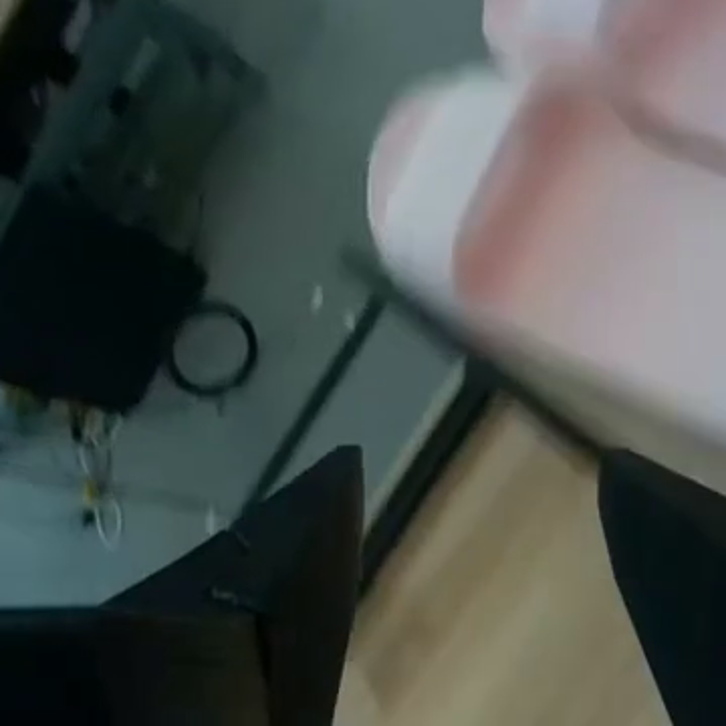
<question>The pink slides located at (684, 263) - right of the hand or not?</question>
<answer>Yep.</answer>
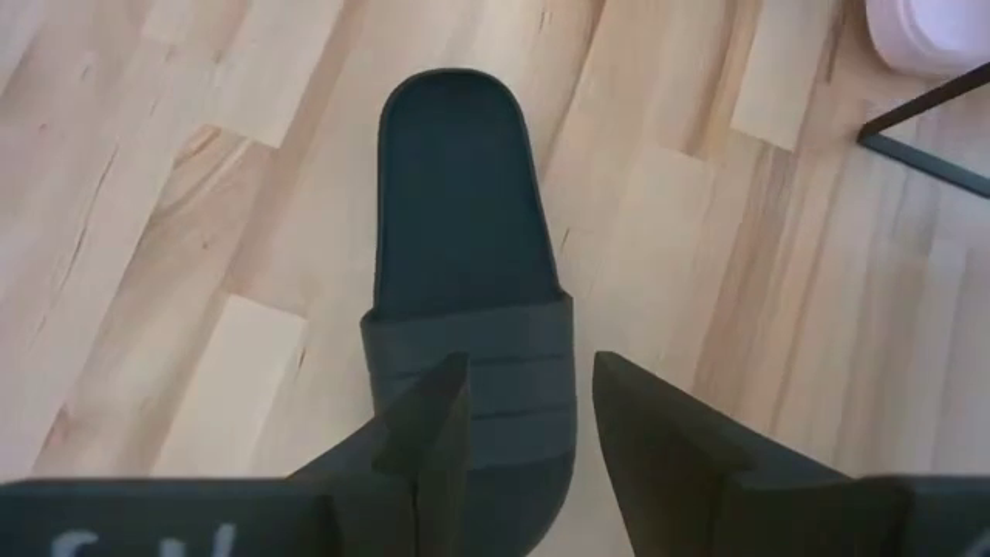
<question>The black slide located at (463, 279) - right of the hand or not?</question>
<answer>Nope.</answer>
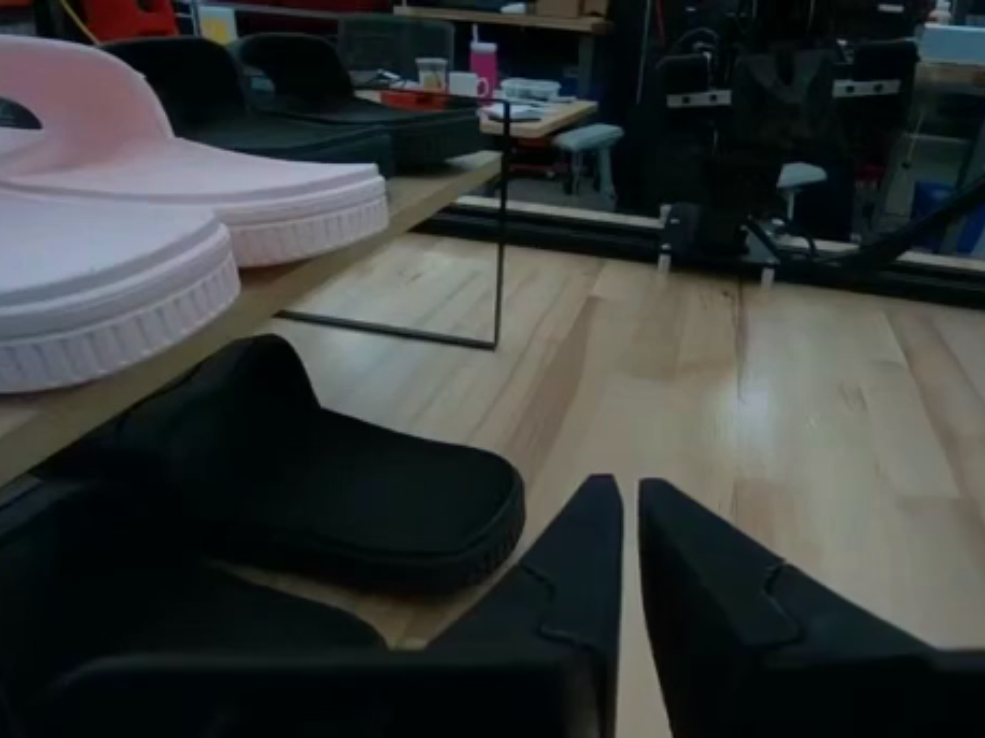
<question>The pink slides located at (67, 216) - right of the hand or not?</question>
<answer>Nope.</answer>
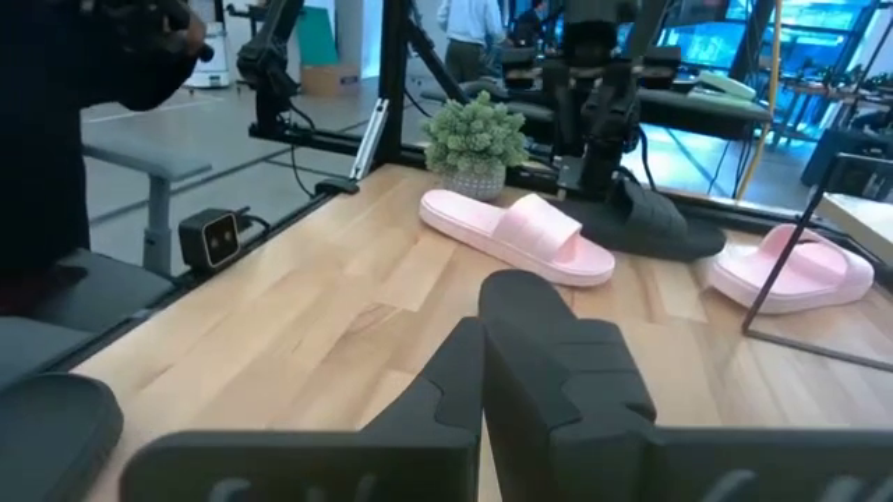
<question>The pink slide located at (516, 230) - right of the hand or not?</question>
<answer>Yep.</answer>
